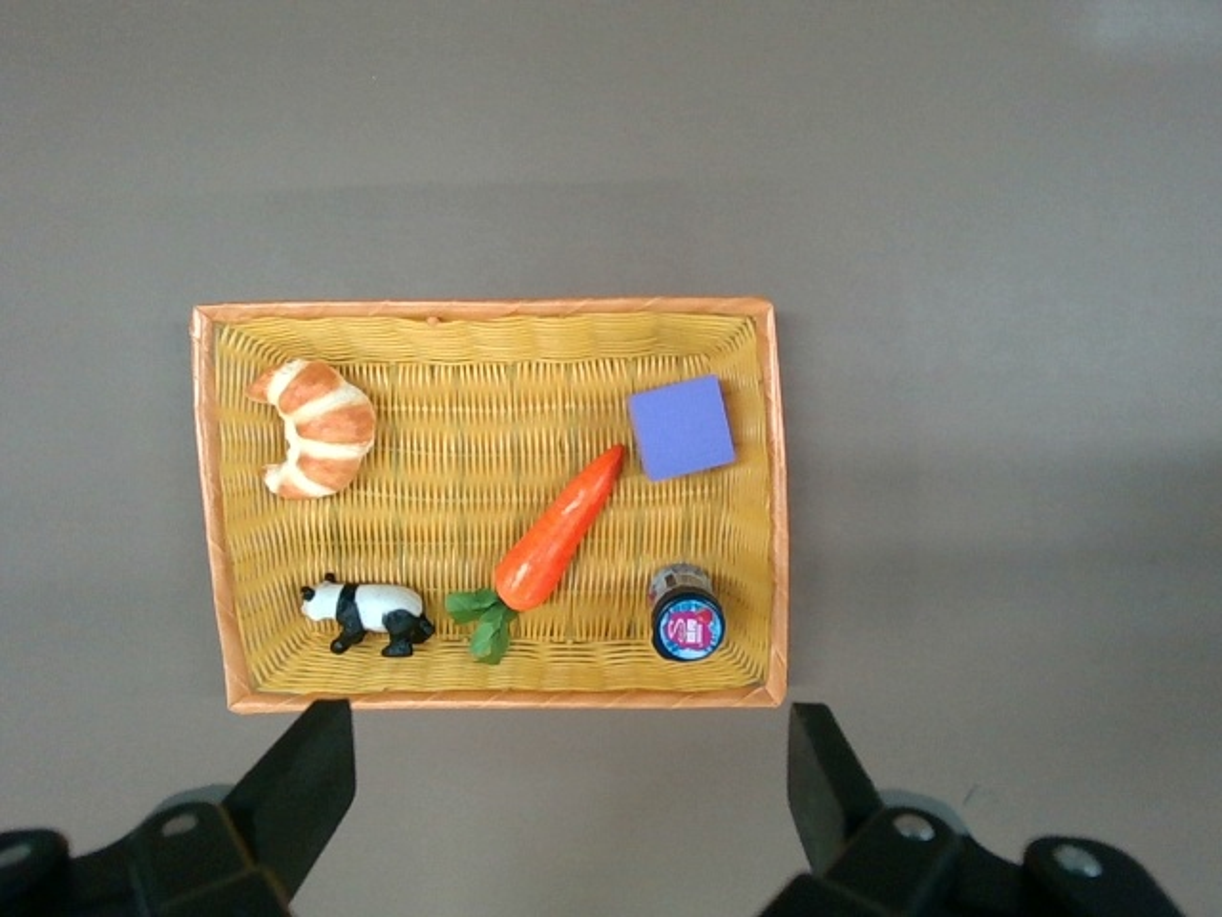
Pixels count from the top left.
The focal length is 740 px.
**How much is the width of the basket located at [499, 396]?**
276 mm.

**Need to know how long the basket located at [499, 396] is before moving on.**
395 mm.

